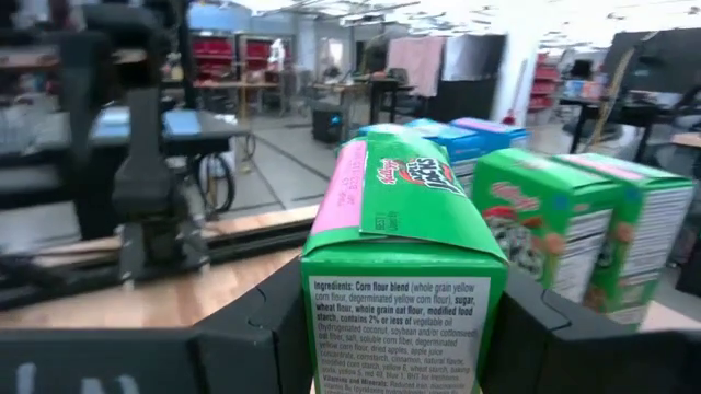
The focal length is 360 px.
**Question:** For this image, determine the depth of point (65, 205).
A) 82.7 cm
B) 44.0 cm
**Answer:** A

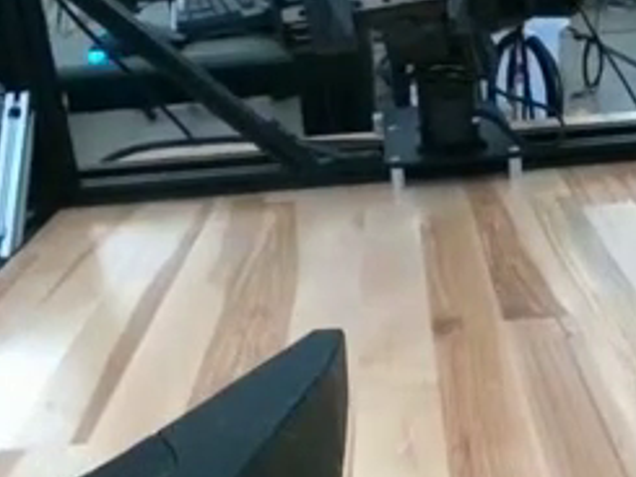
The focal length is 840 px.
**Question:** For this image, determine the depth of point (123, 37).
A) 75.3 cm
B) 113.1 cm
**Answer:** A

